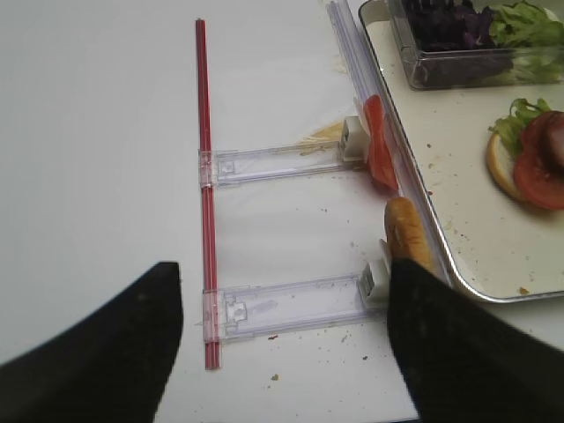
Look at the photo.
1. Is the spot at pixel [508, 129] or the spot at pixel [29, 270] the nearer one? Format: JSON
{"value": "spot at pixel [29, 270]"}
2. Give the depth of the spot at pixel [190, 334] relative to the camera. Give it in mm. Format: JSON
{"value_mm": 300}
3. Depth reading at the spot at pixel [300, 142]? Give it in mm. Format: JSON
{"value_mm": 391}
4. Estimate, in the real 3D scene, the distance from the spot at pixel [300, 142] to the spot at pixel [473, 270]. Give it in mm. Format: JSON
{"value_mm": 177}
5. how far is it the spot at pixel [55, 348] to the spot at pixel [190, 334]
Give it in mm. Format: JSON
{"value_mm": 239}
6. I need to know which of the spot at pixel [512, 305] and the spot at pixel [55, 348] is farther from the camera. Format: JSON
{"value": "spot at pixel [512, 305]"}
